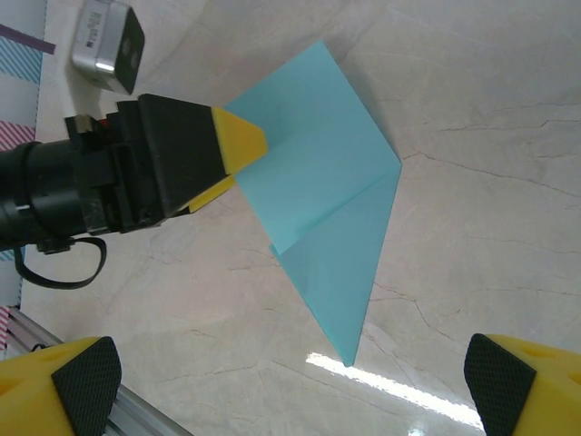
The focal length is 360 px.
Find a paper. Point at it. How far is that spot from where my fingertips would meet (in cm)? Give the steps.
Where the fingertips would meet: at (291, 353), depth ~ 9.3 cm
Paper: at (320, 193), depth ~ 23.5 cm
Forward = object depth - fingertip depth = 23.5 - 9.3 = 14.2 cm
Right of the fingertips ~ 2.1 cm
Down from the fingertips ~ -5.2 cm
Total distance = sqrt(forward**2 + right**2 + down**2) = sqrt(14.2**2 + 2.1**2 + (-5.2)**2) = 15.3 cm
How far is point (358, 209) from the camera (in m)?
0.227
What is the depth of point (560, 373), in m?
0.068
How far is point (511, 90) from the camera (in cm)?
18.2
